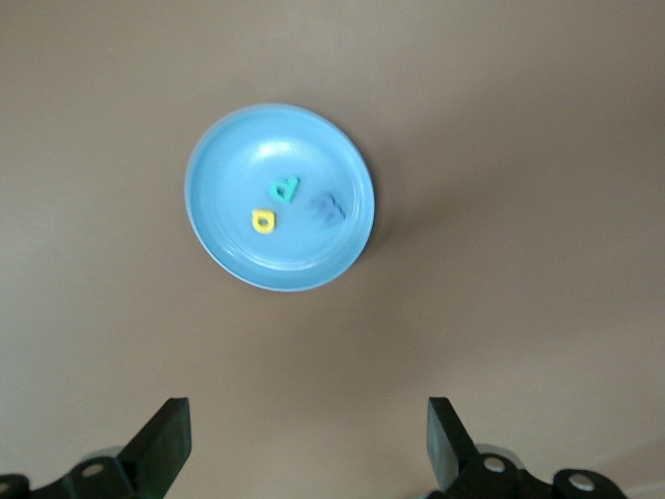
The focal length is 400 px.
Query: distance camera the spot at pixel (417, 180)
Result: Around 42.3 cm.
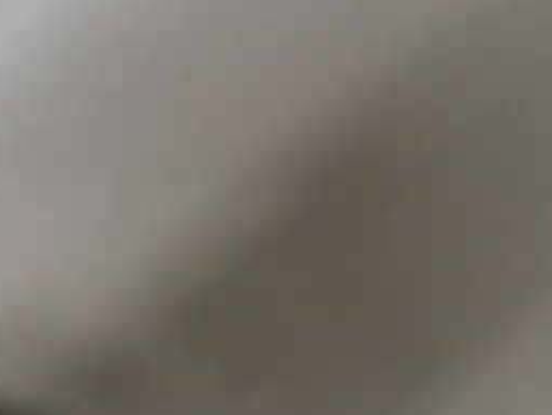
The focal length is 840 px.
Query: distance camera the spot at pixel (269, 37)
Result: Around 22.0 cm.
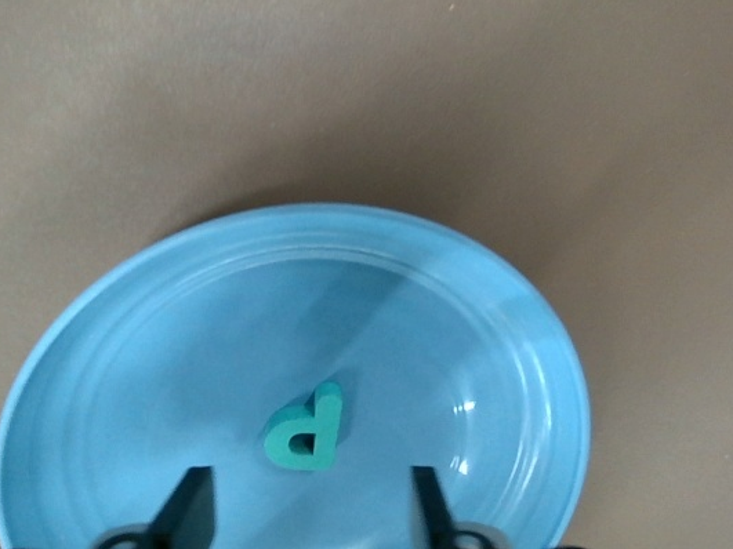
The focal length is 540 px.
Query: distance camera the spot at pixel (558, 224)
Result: Around 19.4 cm.
